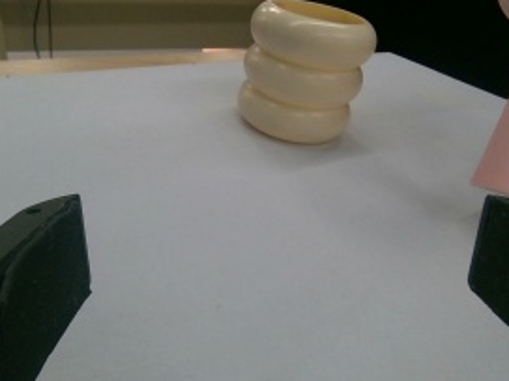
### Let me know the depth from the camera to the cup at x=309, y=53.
0.305 metres

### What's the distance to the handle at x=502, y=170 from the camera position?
0.272 metres

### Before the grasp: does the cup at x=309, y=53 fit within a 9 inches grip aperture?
yes

